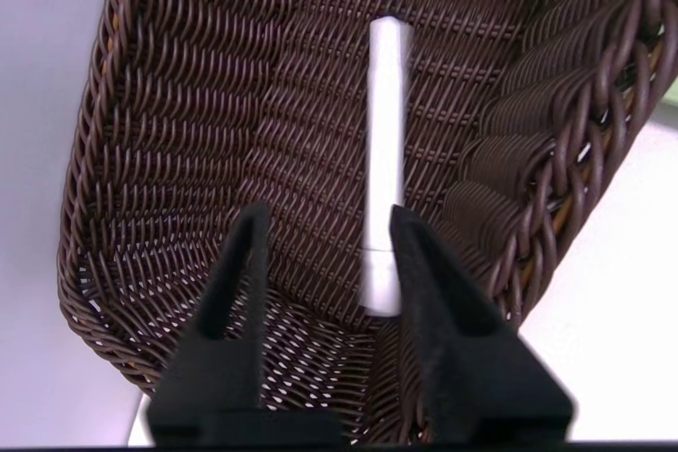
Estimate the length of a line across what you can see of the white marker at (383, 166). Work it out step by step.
Real size ~ 2.0 cm
Endpoints: (365, 166), (403, 167)
Apparent size = sqrt((403 - 365)**2 + (167 - 166)**2) = 38 px
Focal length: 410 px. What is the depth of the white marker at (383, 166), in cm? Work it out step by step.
Depth = focal length * real size / apparent size = 410 * 2.0 / 38 = 21.6 cm
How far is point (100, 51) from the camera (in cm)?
17.9
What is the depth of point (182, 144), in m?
0.228
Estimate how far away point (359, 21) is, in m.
0.225
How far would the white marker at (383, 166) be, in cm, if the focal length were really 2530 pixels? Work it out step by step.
Depth = focal length * real size / apparent size = 2530 * 2.0 / 38 = 133.2 cm
